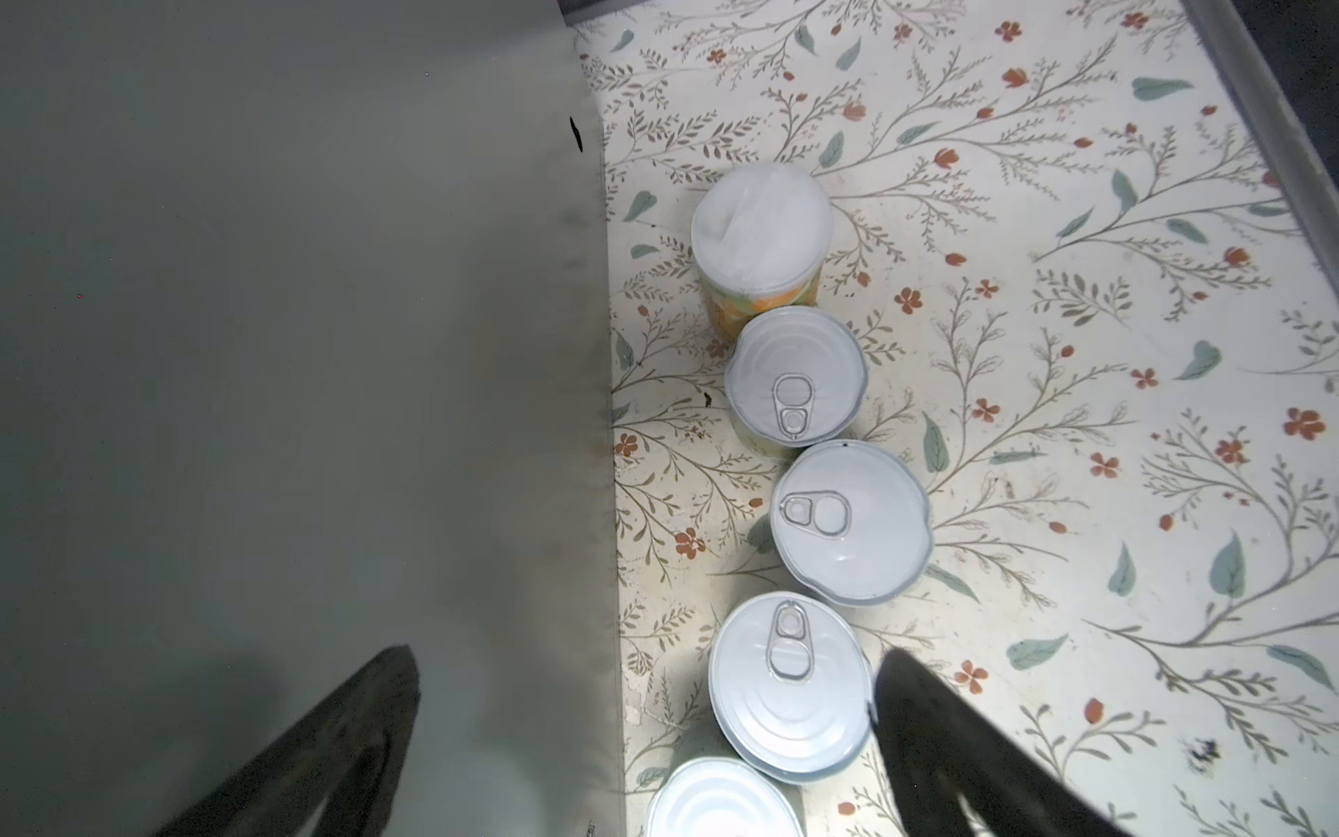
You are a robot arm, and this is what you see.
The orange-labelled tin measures 7.5 cm across.
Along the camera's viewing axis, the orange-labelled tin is 25.3 cm out.
